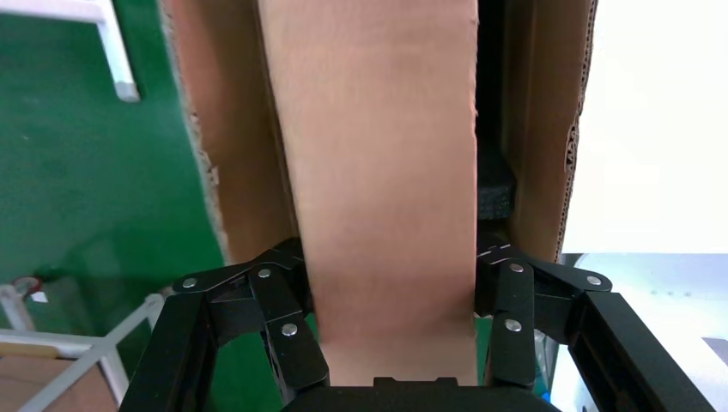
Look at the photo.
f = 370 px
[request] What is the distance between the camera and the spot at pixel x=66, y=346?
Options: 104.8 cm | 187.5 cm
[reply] 104.8 cm
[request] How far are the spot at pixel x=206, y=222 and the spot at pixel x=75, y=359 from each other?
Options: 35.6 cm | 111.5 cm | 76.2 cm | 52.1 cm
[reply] 52.1 cm
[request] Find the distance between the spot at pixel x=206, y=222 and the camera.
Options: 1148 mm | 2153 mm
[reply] 1148 mm
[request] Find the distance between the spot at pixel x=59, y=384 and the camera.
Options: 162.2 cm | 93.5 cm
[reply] 93.5 cm
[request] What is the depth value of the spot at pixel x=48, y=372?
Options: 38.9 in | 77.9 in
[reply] 38.9 in
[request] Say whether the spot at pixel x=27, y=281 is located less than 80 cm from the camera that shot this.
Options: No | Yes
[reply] No
